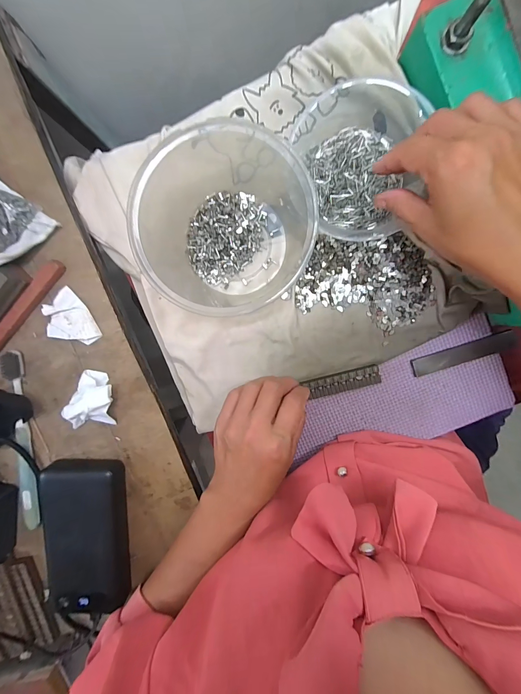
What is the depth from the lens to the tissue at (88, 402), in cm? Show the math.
Edge pixels: (84, 370), (84, 424)
Real size parallel to the image plane ≈ 5.0 cm
Size in pixels = 424 - 370 = 54 px
Focal length ≈ 300 px
Depth = focal length × real size / size in pixels = 300 × 5.0 / 54 = 27.8 cm
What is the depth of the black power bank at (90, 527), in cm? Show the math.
Edge pixels: (81, 459), (90, 614)
Real size parallel to the image plane ≈ 15.7 cm
Size in pixels = √((90 - 81)² + (614 - 459)²) = 155 px
Depth = focal length × real size / size in pixels = 300 × 15.7 / 155 = 30.4 cm
